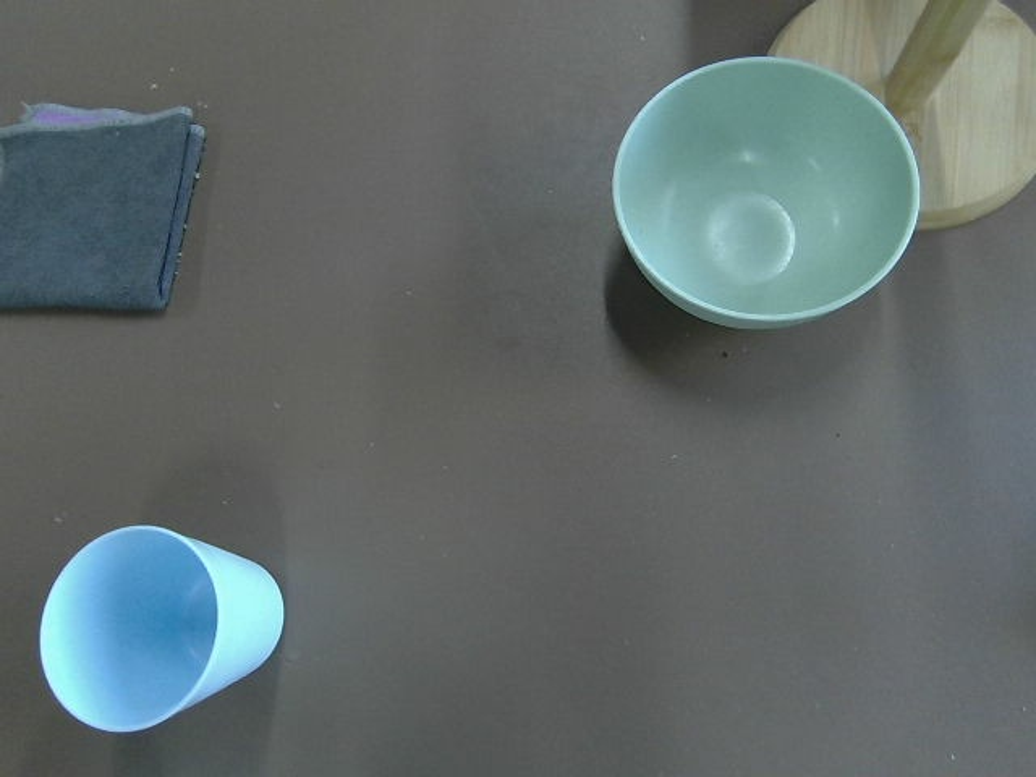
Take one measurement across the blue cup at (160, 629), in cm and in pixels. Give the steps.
True size ~ 7.7 cm
Opposite edges: (108, 534), (199, 700)
Apparent size = sqrt((199 - 108)**2 + (700 - 534)**2) = 189 px
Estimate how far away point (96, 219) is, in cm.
43.0
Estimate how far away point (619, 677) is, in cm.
34.2
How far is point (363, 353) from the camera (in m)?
0.400
